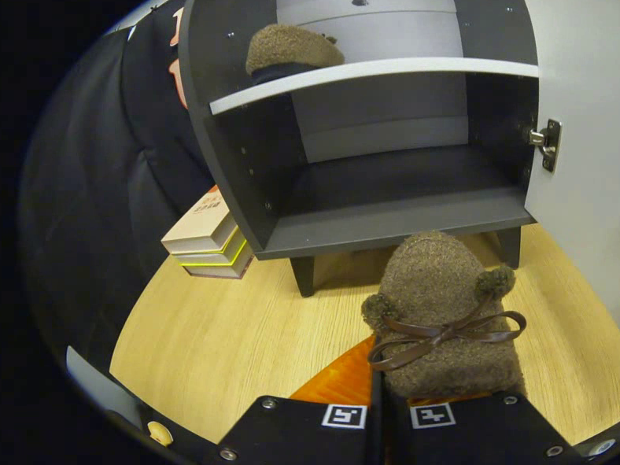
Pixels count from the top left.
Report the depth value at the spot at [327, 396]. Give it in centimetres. 8.1
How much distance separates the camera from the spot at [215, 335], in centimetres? 31.2
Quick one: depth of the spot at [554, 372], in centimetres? 11.5
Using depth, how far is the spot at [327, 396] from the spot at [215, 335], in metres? 0.284
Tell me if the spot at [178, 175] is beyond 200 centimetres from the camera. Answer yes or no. no
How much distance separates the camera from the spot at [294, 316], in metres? 0.295
